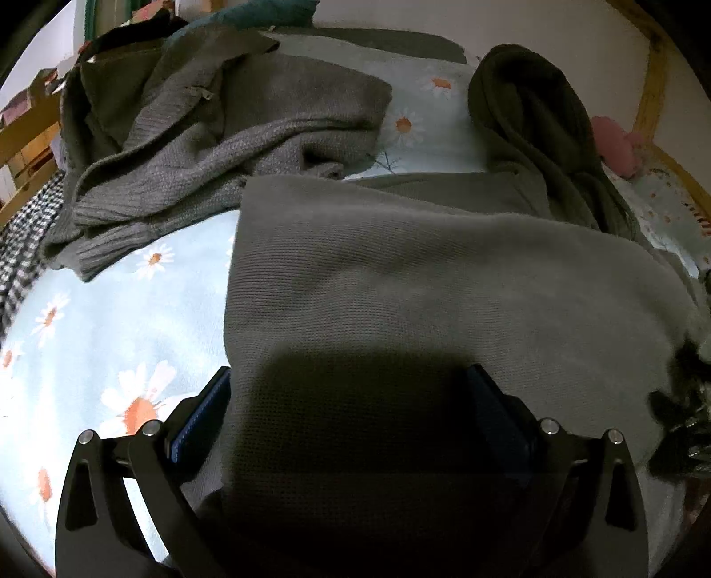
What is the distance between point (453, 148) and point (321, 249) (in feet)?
0.80

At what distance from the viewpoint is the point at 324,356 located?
0.315 ft

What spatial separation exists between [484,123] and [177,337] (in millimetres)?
349

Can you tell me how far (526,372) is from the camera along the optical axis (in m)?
0.11

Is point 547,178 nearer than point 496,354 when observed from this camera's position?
No

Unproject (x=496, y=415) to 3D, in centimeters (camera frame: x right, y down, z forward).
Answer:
(4.9, 4.0, 7.5)

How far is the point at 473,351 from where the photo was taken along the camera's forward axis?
11.0cm

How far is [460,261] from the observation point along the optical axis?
0.12 meters

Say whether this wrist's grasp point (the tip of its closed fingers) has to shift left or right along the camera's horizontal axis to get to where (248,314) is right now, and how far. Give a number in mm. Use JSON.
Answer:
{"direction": "left", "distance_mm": 40}

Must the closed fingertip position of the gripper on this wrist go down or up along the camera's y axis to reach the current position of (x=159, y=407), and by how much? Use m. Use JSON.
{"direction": "down", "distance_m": 0.026}

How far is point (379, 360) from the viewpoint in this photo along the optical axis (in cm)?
9.9

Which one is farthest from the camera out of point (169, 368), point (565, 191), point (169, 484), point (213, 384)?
point (565, 191)

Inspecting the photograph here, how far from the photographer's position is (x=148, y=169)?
156 millimetres

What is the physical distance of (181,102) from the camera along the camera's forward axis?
165 millimetres

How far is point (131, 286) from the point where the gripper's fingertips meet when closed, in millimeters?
165

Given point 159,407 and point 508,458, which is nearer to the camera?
point 508,458

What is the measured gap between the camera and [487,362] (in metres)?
0.11

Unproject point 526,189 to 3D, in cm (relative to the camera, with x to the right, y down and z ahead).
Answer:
(16.2, -9.8, 19.6)

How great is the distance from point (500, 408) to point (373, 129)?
0.23m

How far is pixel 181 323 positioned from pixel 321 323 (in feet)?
0.31

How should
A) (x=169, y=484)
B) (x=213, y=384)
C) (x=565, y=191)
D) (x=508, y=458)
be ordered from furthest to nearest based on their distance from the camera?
(x=565, y=191) → (x=213, y=384) → (x=508, y=458) → (x=169, y=484)

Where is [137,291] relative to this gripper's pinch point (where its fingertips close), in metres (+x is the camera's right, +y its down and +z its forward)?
(-0.150, -0.038, 0.016)

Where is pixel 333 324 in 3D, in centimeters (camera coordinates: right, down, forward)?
(-0.6, 1.1, 10.3)

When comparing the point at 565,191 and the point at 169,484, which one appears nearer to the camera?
the point at 169,484

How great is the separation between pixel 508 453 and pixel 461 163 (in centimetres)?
28.1

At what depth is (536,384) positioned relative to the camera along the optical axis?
10.7 centimetres
